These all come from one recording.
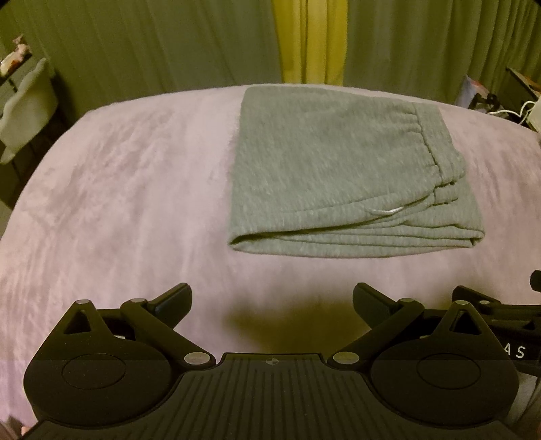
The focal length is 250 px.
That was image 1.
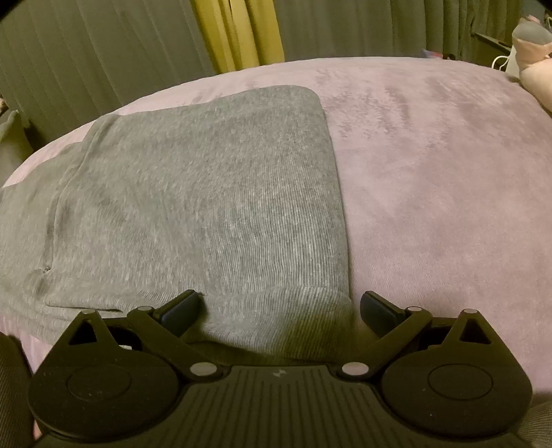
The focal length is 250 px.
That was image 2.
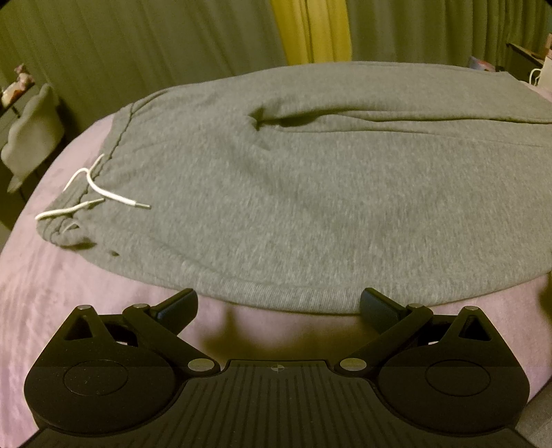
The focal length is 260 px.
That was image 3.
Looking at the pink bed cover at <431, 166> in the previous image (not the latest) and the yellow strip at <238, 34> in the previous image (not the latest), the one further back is the yellow strip.
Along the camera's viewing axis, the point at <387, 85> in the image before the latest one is 29.1 centimetres out.
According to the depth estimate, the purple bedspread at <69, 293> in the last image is 22.8 centimetres from the camera.
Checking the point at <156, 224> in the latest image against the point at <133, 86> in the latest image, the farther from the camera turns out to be the point at <133, 86> in the latest image.
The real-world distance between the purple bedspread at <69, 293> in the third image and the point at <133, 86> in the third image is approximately 124.0 centimetres.
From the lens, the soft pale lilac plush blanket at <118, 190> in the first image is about 36.6 centimetres away.
